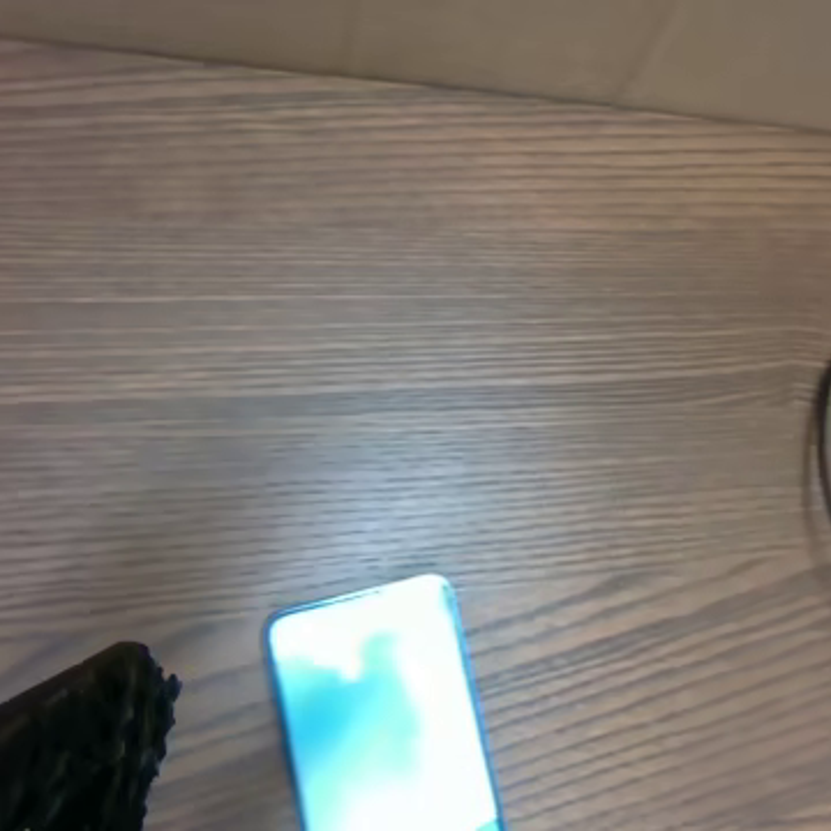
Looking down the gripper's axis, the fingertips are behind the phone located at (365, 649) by 6 in.
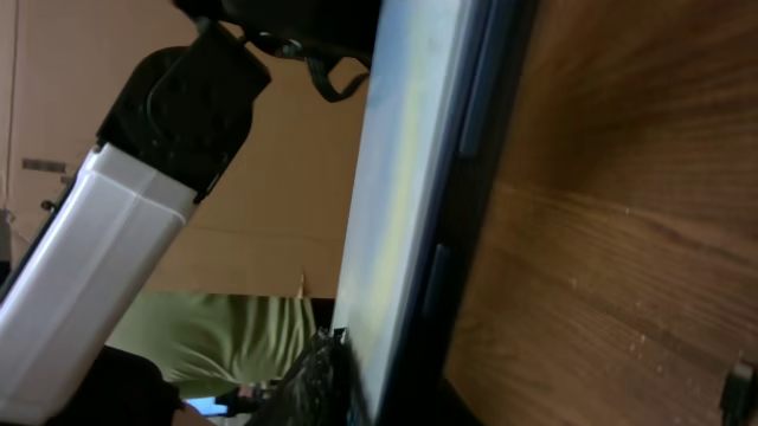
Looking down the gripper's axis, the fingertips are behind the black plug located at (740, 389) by 3 in.
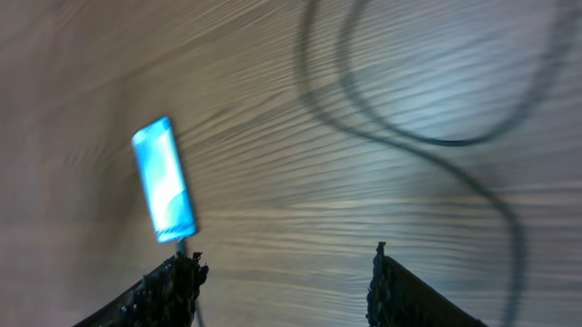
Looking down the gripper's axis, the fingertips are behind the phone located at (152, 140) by 12 in.
